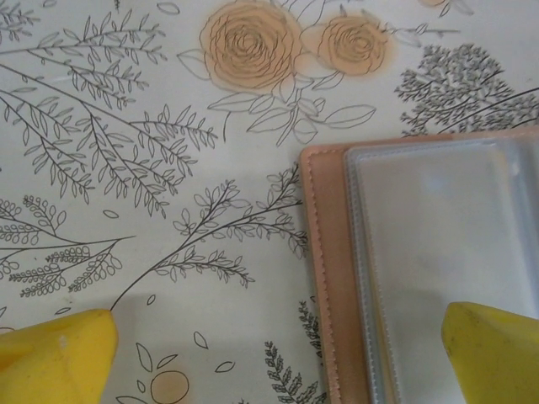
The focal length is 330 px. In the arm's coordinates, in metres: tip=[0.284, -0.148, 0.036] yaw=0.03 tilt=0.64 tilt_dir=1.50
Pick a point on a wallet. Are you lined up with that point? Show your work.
Wallet: pixel (424, 222)
Where the gripper would land if lowered vertically: (273, 311)
Gap right in the picture ~ 0.057 m
Gap up in the picture ~ 0.031 m
Picture right, in the arm's axes = (cos(yaw), sin(yaw)) = (cos(0.03), sin(0.03)) = (1.000, 0.030)
Picture up, in the arm's axes = (-sin(yaw), cos(yaw)) = (-0.030, 1.000)
Move = gap right * picture right + gap up * picture up = 0.057 * (1.000, 0.030) + 0.031 * (-0.030, 1.000) = (0.056, 0.033) m
Goal = tip + move = (0.284, -0.148) + (0.056, 0.033) = (0.340, -0.115) m
Length of the move = sqrt(0.056**2 + 0.033**2) = 0.065 m
Lined up (within 0.02 m)? 0.065 >= 0.02, so no
